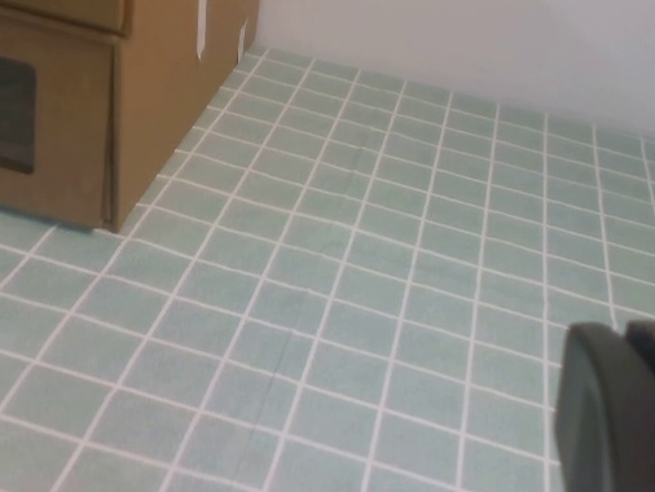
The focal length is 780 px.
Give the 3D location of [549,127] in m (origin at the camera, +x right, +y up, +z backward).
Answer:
(0.215, 0.115, -0.761)

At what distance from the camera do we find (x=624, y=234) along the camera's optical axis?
63.9 centimetres

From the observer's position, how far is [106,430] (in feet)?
1.329

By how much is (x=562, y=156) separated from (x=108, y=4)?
17.80 inches

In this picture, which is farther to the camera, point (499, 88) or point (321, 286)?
point (499, 88)

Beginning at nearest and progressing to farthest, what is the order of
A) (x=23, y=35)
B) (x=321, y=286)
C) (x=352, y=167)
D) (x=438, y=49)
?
(x=23, y=35) → (x=321, y=286) → (x=352, y=167) → (x=438, y=49)

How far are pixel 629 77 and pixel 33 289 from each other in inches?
22.13

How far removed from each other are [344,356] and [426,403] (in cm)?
5.6

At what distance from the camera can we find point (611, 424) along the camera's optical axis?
0.072 metres

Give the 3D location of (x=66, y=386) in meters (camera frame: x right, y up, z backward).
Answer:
(-0.140, -0.075, -0.421)

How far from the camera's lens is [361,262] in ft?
1.805

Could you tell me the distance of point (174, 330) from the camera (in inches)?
18.37

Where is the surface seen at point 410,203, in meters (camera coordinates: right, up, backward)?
(0.066, 0.033, -0.618)

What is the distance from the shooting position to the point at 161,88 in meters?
0.529

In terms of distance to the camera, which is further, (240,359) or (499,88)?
(499,88)

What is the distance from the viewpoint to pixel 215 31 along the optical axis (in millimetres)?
626

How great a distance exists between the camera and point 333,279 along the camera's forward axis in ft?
1.738

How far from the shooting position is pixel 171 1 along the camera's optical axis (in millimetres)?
495

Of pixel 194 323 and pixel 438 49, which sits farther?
pixel 438 49

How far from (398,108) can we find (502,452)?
0.387 meters

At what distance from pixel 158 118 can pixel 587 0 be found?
1.325 ft

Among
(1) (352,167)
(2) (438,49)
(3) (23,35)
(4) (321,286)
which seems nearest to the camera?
(3) (23,35)

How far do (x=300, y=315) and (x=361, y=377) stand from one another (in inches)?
2.33
